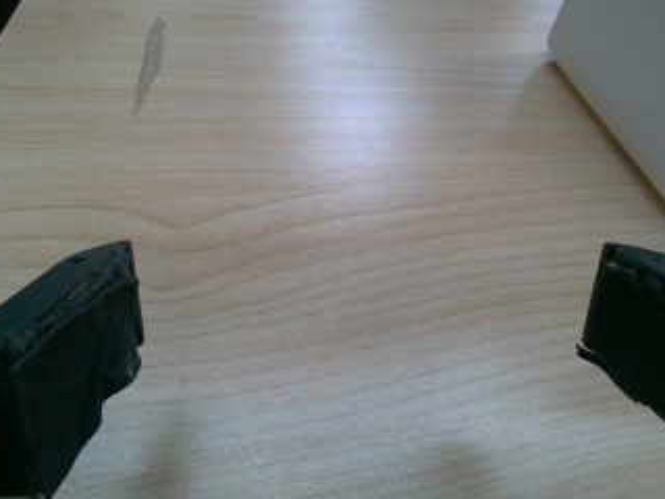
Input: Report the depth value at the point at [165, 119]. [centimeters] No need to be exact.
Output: That's 19 centimeters.
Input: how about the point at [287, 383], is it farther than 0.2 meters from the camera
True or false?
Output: False
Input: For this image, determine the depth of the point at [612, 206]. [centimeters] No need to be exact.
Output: It's roughly 18 centimeters from the lens.
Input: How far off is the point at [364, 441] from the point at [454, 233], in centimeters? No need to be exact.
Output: 8 centimeters or so.
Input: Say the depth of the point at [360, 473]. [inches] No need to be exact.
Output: Approximately 4 inches.
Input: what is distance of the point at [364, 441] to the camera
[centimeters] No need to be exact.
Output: The depth is 11 centimeters.
